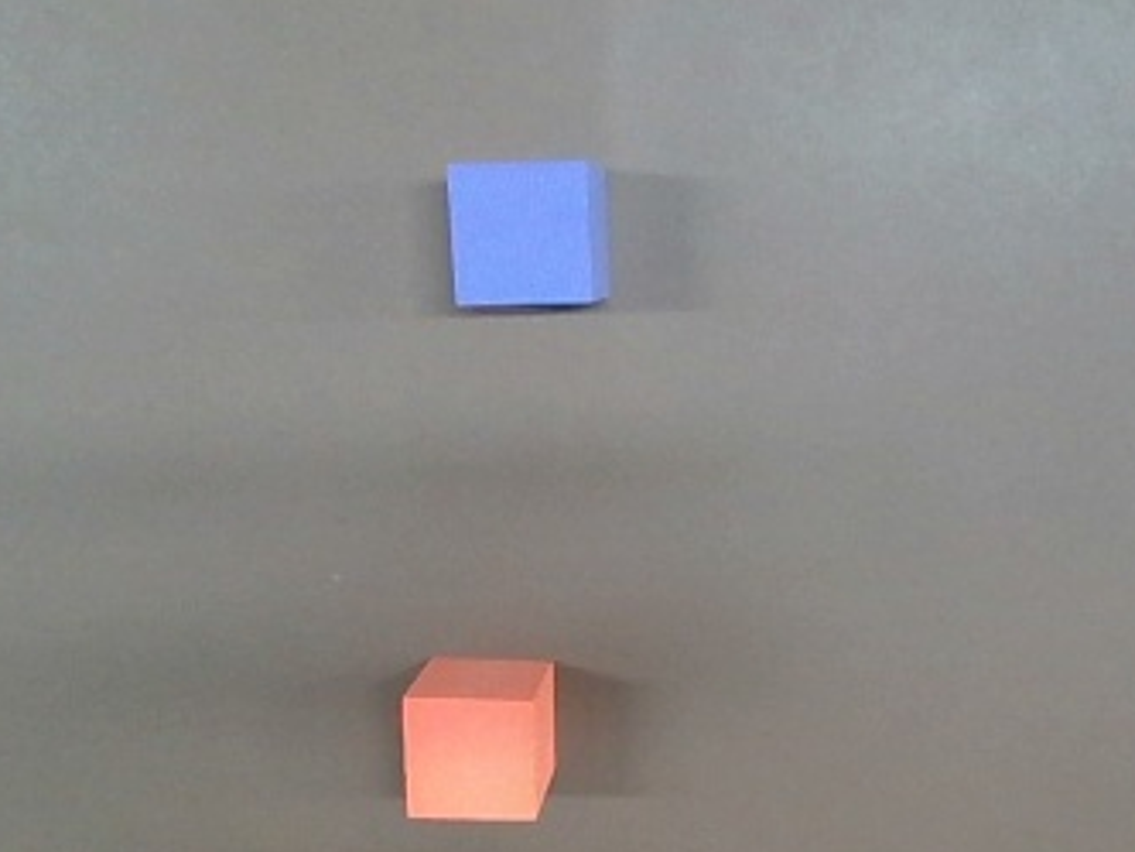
> The orange block at (480, 720) less wide than 10cm? Answer in JSON.
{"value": true}
> Planning a pinch grasp on the blue block at (531, 224): how wide is it? [cm] A rough figure will do. Answer in JSON.
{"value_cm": 7}
